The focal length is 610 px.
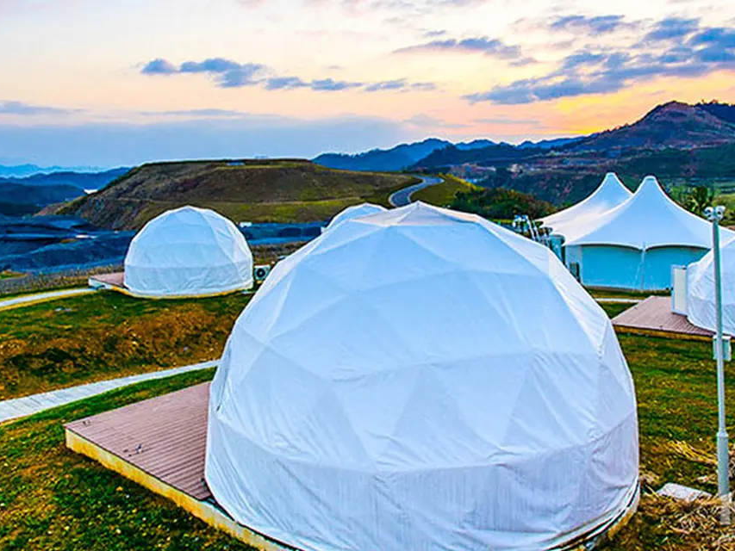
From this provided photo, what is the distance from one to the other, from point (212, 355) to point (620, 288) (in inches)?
662

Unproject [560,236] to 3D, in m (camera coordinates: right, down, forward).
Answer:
(8.52, -1.73, 26.72)

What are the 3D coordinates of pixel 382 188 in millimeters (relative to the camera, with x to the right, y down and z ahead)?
(1752, -10061, 71379)

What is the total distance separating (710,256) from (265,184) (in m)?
60.0

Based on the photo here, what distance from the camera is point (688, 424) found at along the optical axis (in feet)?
33.1

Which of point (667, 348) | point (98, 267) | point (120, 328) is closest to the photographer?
point (667, 348)

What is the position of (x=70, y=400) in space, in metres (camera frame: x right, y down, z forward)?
(-7.15, 3.02, 15.23)

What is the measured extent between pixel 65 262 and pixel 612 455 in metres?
38.5

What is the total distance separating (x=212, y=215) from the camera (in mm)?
26484

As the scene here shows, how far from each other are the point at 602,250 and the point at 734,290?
9.94 metres

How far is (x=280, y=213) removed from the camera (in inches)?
2293

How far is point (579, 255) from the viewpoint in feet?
86.9

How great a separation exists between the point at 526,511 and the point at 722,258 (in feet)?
44.2

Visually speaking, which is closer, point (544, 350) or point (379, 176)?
point (544, 350)

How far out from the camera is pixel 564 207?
182 feet

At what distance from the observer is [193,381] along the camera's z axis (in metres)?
14.5

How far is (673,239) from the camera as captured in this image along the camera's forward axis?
79.5 ft

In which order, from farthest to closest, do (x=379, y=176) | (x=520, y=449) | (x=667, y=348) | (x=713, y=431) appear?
(x=379, y=176), (x=667, y=348), (x=713, y=431), (x=520, y=449)

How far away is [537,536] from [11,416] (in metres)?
12.7

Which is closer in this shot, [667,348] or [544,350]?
[544,350]

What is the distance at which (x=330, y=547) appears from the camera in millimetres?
6423

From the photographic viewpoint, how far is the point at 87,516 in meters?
7.97
